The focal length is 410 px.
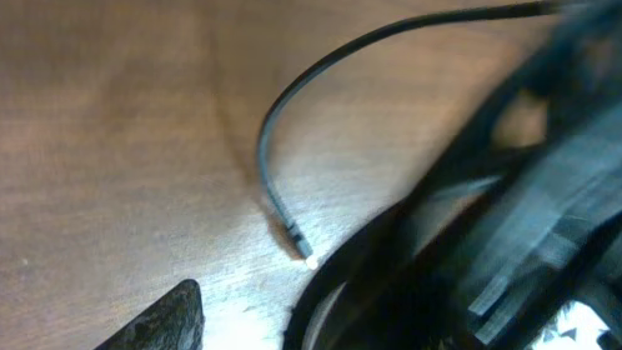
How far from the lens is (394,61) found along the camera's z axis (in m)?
0.324

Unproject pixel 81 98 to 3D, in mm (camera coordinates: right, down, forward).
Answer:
(-108, -36, 188)

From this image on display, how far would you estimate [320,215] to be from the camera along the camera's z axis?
0.966ft

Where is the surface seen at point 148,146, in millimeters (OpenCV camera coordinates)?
(-85, -15, 210)

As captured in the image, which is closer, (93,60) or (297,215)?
(93,60)

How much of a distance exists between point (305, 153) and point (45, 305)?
16.8 cm

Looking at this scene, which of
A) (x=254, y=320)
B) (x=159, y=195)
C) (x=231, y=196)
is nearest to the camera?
(x=159, y=195)

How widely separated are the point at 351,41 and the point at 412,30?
0.240 feet

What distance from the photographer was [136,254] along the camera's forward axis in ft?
0.702

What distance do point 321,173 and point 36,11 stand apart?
7.35 inches

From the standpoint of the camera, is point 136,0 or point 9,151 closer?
point 9,151

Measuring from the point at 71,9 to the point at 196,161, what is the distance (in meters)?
0.095

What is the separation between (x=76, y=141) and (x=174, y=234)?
0.070m

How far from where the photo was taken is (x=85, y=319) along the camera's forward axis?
202 millimetres

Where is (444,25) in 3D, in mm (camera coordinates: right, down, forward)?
(120, -135, 362)

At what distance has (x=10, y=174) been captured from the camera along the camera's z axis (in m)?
0.174

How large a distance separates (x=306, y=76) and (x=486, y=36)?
0.800ft

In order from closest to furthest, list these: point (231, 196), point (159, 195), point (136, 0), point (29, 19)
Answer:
1. point (29, 19)
2. point (136, 0)
3. point (159, 195)
4. point (231, 196)

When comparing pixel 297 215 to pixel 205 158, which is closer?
pixel 205 158

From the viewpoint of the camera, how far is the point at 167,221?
0.730ft

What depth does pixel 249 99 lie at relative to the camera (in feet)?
0.802

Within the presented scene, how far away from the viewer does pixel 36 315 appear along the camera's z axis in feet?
0.618

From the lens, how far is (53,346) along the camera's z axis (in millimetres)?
194
